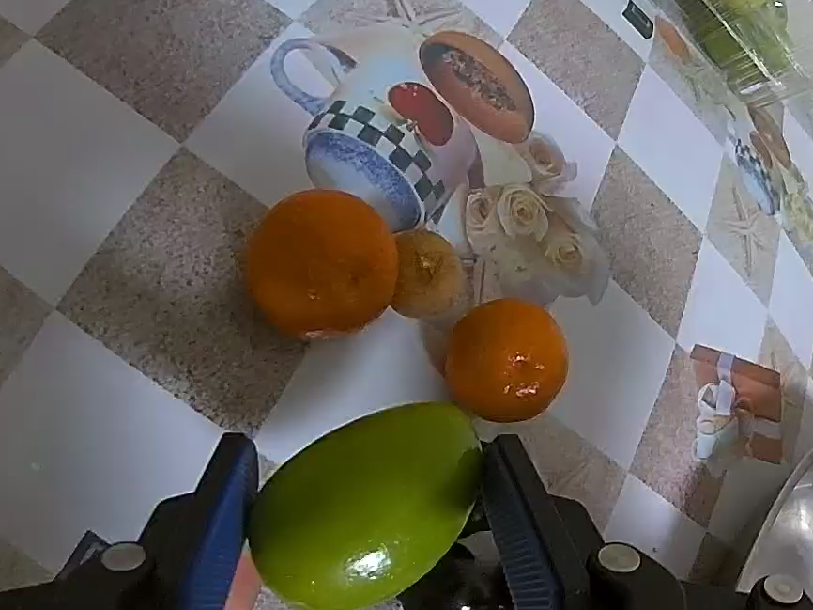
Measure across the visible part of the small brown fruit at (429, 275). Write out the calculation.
Real size ≈ 2.5 cm
Endpoints: (426, 318), (433, 232)
Size in pixels = √((433 − 426)² + (318 − 232)²) = 86 px
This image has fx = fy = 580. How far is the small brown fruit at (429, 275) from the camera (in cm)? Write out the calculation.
Distance = focal length × real size / size in pixels = 580 × 2.5 / 86 = 16.9 cm
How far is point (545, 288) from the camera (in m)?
0.199
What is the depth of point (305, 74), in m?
0.179
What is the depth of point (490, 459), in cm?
11.1
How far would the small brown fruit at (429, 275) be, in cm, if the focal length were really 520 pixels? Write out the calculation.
Distance = focal length × real size / size in pixels = 520 × 2.5 / 86 = 15.1 cm
